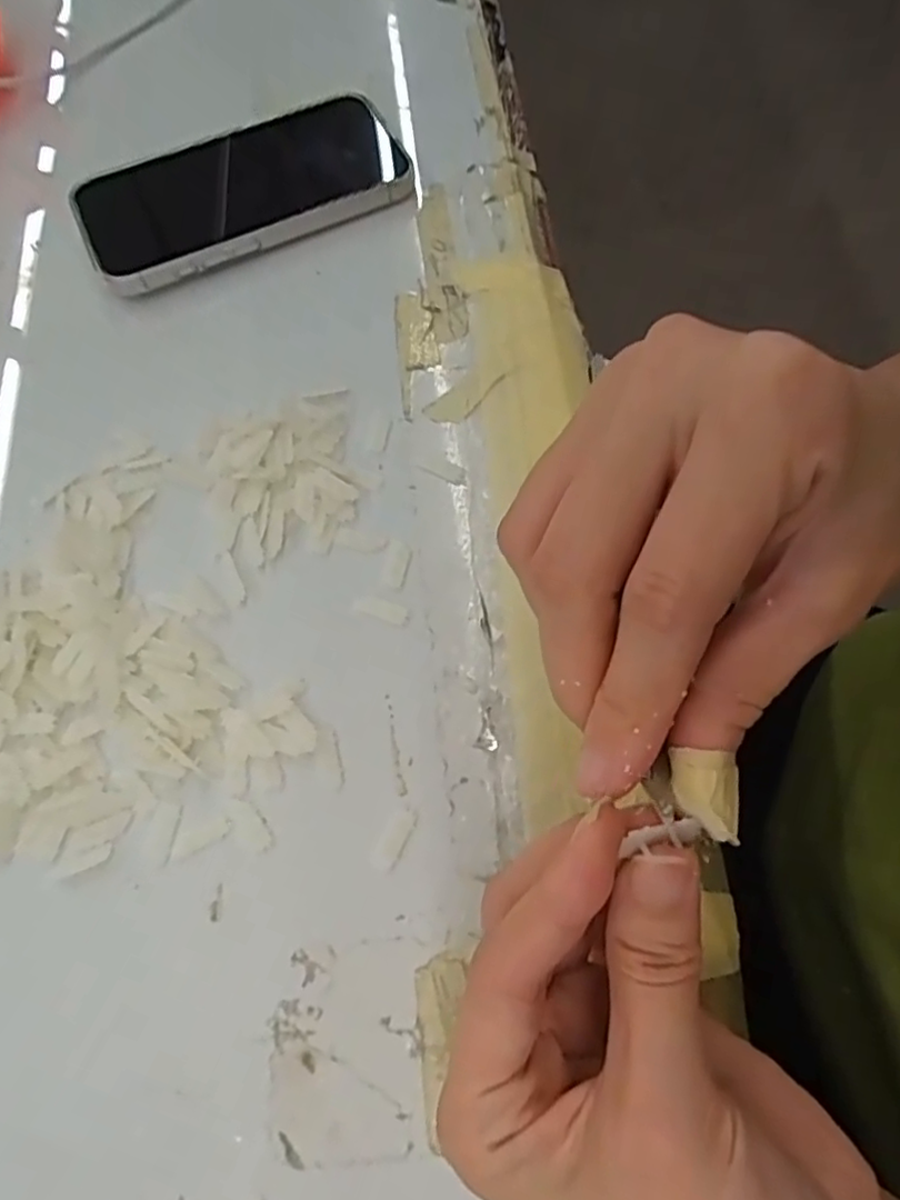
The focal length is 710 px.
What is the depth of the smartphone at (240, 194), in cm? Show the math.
Edge pixels: (85, 246), (398, 142)
Physical span parallel to the image plane ≈ 15.3 cm
Span in the image = √((398 - 85)² + (246 - 142)²) = 330 px
Distance from the camera = focal length · physical span / span in the image = 710 · 15.3 / 330 = 32.9 cm
